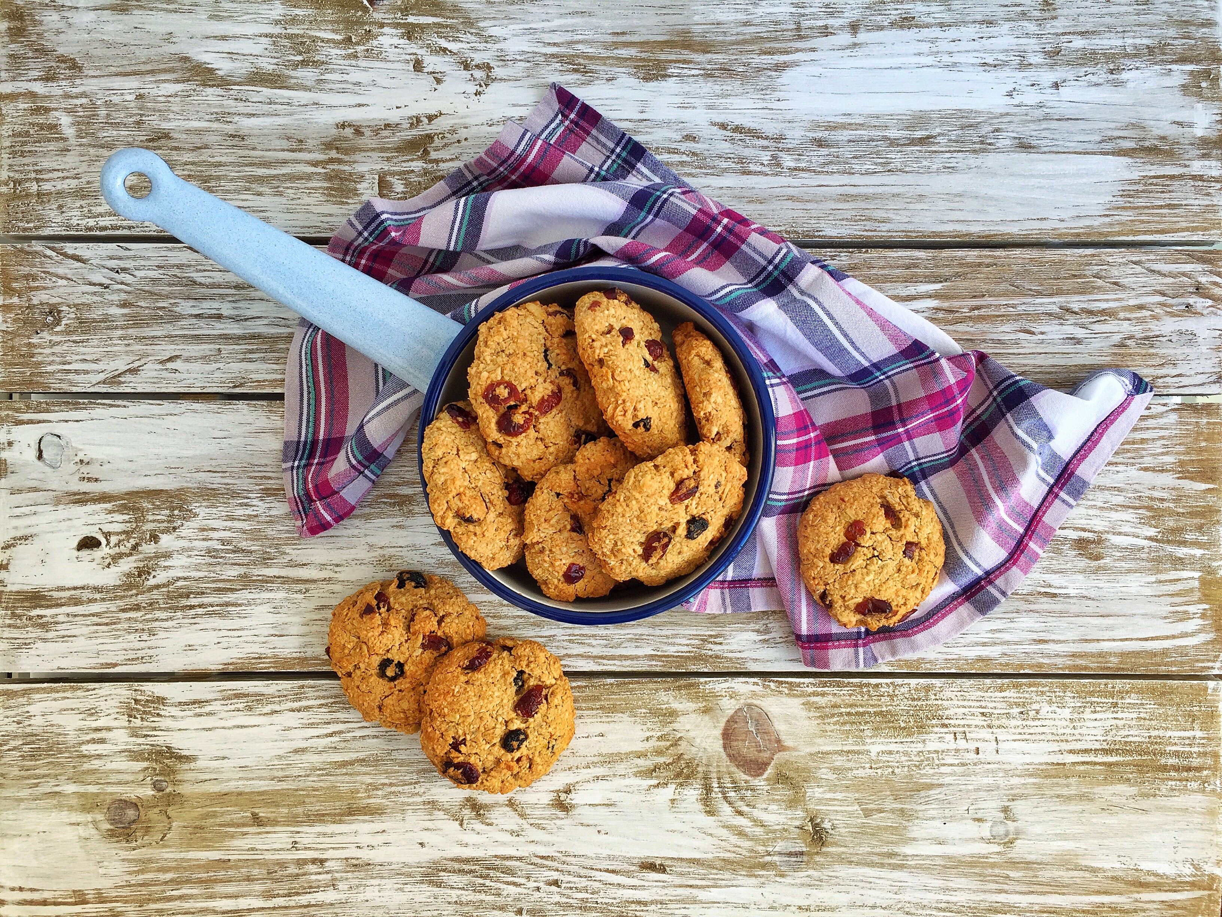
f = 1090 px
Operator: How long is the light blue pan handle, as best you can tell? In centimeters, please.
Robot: 17.2 centimeters
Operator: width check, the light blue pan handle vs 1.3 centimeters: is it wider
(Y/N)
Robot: Y
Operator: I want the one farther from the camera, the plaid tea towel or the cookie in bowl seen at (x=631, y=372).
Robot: The plaid tea towel
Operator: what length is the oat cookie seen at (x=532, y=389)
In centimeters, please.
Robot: 7.1 centimeters
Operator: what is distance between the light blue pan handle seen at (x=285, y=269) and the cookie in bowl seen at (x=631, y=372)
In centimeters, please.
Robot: 16.7 centimeters
